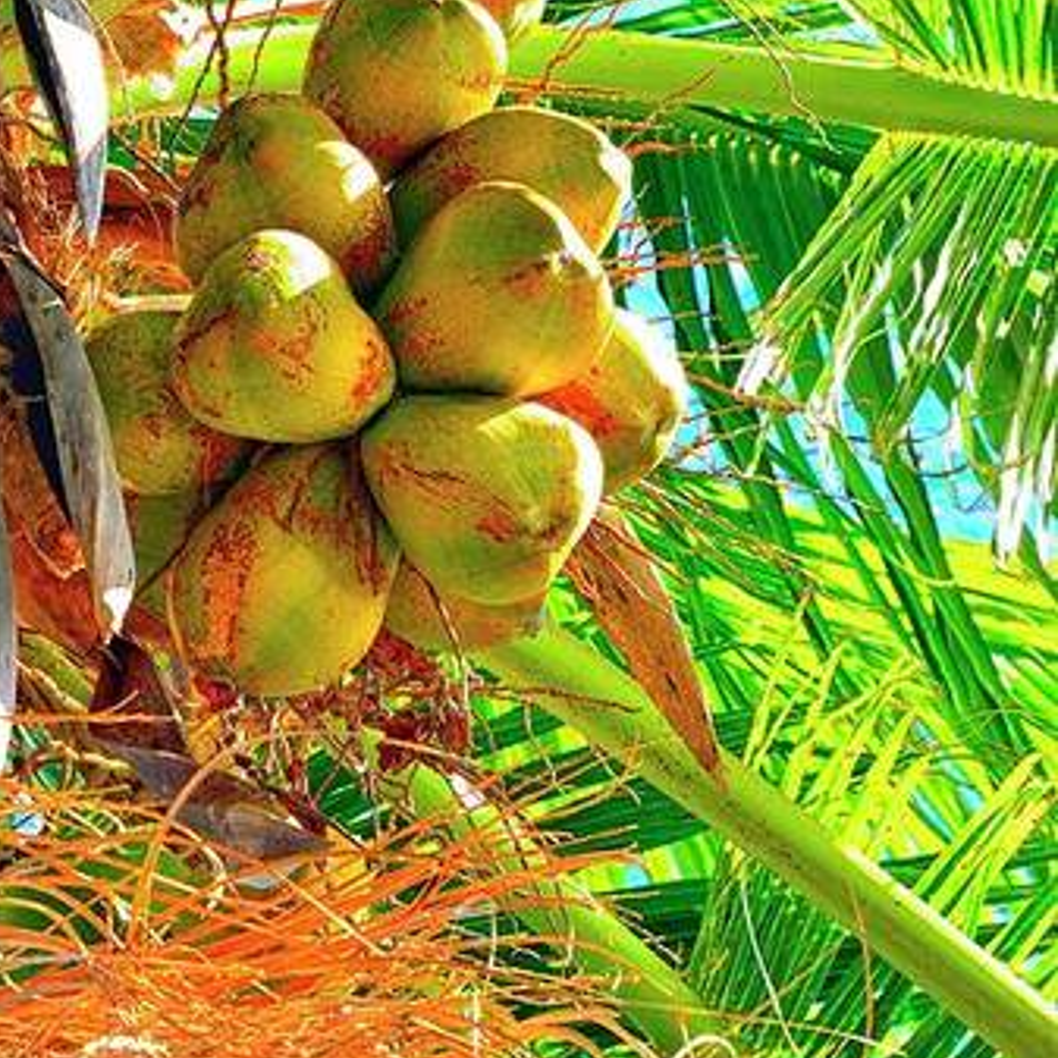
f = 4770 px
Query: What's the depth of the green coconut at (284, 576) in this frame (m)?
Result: 3.610 metres
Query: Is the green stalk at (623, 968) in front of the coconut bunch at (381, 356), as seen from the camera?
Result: No
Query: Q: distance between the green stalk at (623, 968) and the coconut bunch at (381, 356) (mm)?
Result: 1190 millimetres
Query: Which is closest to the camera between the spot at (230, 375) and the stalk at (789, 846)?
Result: The spot at (230, 375)
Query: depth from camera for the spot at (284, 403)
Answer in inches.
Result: 139.7 inches
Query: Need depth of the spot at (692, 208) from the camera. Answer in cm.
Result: 599.3 centimetres
